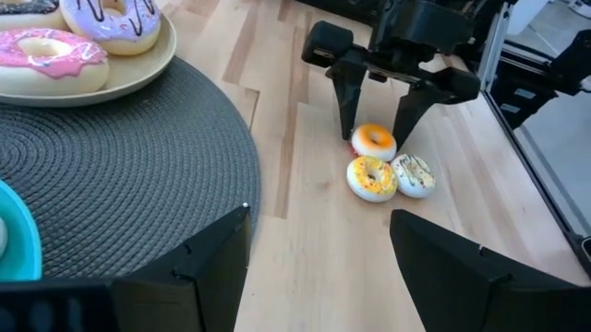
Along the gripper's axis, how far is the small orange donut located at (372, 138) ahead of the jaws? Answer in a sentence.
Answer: Moving straight along its axis, the tool tip reaches the level of the small orange donut located at (372, 138) after 211mm.
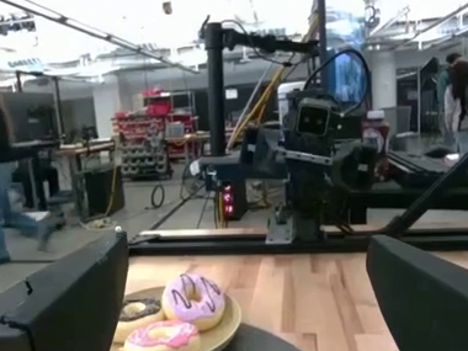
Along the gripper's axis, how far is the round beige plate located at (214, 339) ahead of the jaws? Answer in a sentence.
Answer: Moving straight along its axis, the tool tip reaches the level of the round beige plate located at (214, 339) after 229mm.
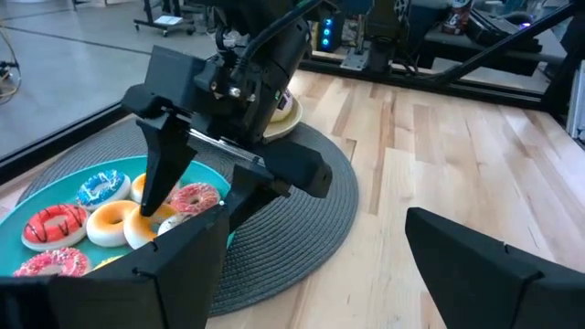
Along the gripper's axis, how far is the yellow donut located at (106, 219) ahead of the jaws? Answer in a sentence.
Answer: Moving straight along its axis, the tool tip reaches the level of the yellow donut located at (106, 219) after 134mm.
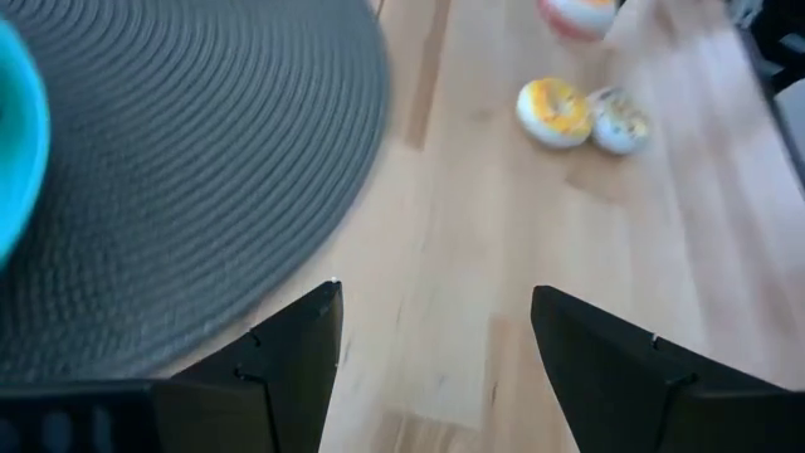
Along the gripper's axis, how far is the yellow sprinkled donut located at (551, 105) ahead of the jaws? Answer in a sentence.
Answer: Moving straight along its axis, the tool tip reaches the level of the yellow sprinkled donut located at (551, 105) after 159mm.
